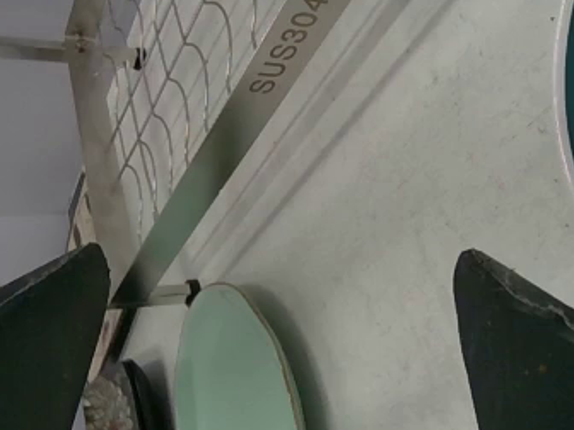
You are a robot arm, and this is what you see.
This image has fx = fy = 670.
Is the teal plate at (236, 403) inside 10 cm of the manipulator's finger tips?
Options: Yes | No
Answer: No
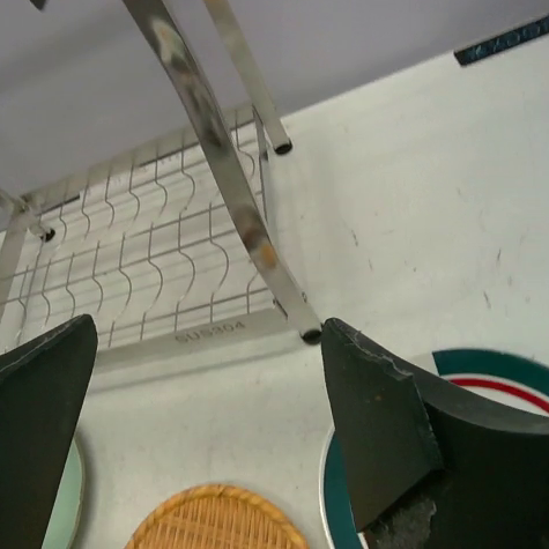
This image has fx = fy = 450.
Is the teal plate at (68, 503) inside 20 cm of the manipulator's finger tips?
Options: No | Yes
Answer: No
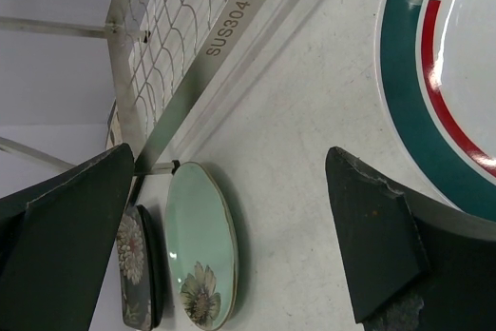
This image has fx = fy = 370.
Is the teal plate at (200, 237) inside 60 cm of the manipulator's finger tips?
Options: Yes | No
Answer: Yes
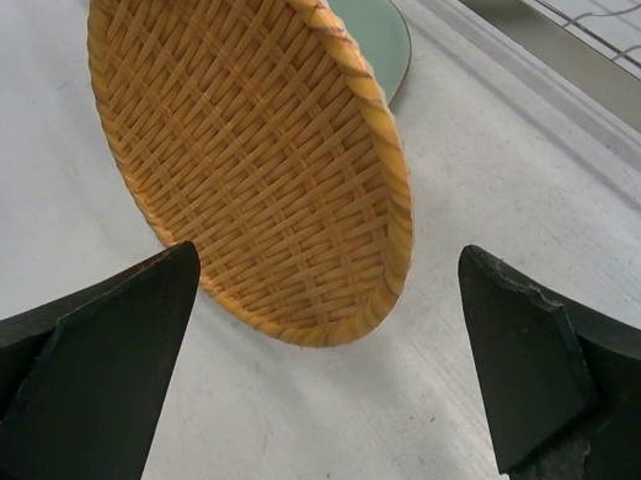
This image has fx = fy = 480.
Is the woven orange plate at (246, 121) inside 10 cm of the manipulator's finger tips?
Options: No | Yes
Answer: Yes
